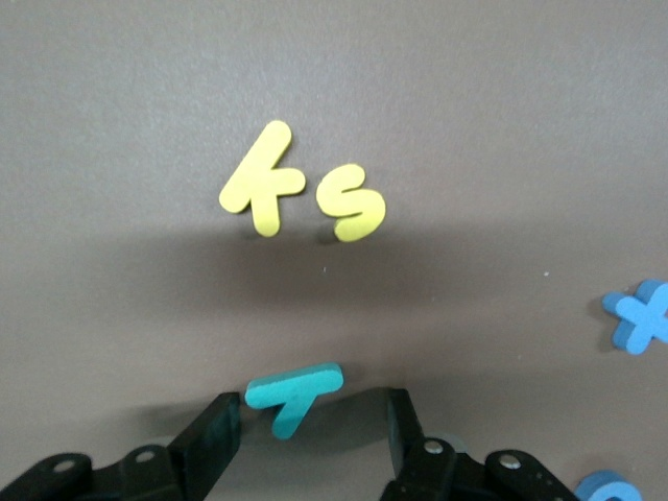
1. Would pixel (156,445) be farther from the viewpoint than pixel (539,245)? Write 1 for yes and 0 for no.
0
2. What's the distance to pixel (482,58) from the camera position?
5.5 in
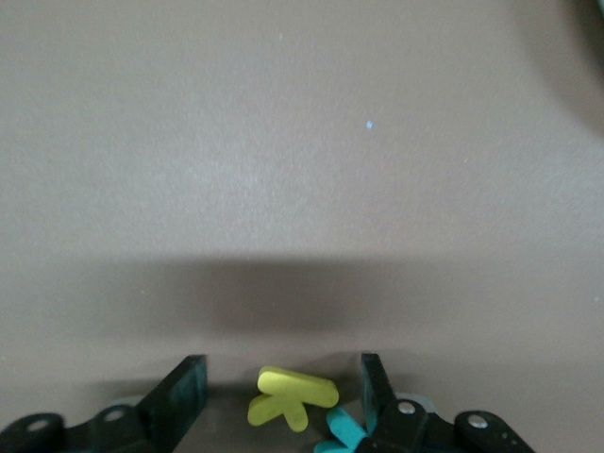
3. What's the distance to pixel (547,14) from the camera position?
6.6 in
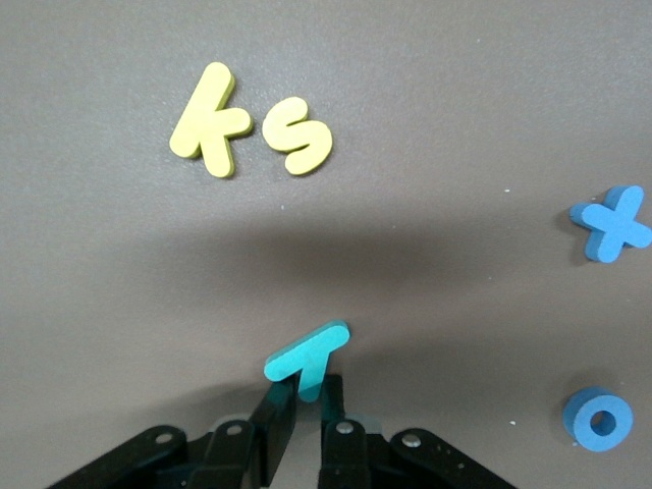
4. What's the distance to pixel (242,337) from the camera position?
5.9 in
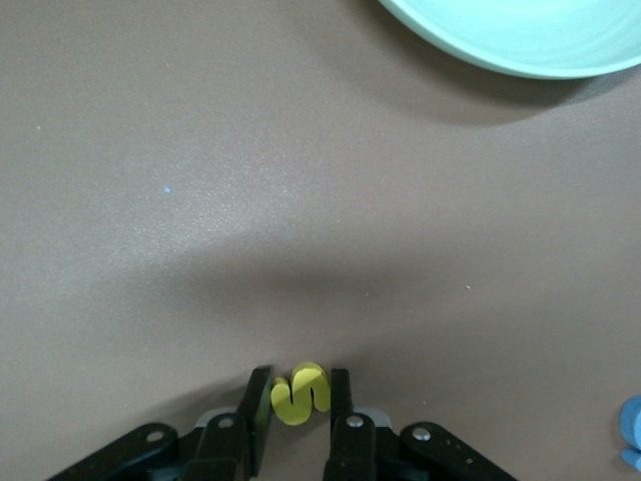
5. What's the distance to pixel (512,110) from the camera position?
7.0 in
